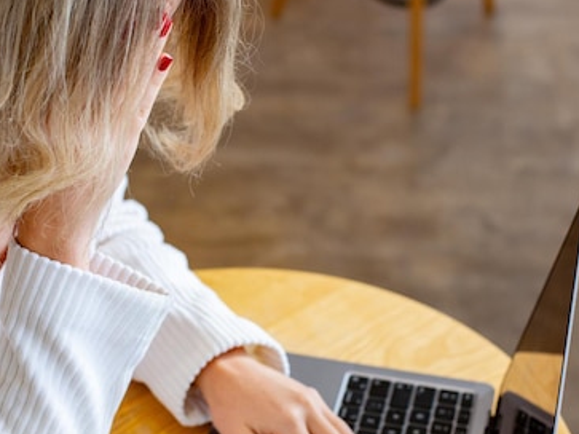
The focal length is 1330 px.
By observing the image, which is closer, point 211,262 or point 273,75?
point 211,262

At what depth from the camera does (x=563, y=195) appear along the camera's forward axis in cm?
257

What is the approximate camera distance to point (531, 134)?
275 centimetres

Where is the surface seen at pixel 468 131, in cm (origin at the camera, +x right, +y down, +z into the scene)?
(37, -18, 276)

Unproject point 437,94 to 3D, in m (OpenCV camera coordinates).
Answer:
(0.32, -0.26, 2.89)

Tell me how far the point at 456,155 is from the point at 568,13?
0.72 meters

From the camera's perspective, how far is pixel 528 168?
2644 mm

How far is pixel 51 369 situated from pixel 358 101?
1959mm

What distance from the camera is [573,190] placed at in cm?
258

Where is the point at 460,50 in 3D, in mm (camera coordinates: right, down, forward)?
(388, -379, 3052)

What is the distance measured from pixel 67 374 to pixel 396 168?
1.73 meters

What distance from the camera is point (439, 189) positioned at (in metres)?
2.59

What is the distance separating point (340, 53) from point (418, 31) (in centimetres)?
30

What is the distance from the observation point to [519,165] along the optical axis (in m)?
2.66

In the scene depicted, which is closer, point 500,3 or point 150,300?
point 150,300

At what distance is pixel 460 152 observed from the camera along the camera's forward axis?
2692 millimetres

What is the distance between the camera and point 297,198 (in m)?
2.57

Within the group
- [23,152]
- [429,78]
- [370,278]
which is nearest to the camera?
[23,152]

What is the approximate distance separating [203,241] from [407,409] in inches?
52.5

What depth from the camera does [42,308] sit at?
3.14ft

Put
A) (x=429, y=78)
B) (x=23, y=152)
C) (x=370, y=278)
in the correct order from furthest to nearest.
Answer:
(x=429, y=78) → (x=370, y=278) → (x=23, y=152)

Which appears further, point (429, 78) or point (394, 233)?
point (429, 78)

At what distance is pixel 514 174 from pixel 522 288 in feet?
1.14
